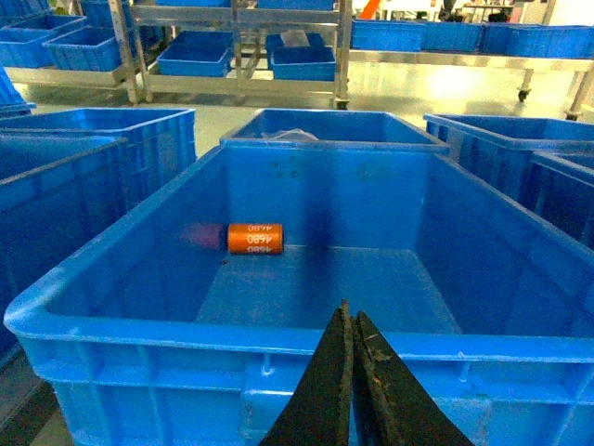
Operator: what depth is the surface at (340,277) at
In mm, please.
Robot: I'd say 517mm.
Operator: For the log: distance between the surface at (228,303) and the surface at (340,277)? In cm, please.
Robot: Estimated: 15.6cm.
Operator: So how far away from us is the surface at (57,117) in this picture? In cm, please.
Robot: 88.2cm, roughly.
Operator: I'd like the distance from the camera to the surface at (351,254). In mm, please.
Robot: 571mm.
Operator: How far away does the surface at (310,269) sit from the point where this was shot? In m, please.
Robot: Roughly 0.529m from the viewpoint.
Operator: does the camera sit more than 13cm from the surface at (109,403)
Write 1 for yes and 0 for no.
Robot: 1
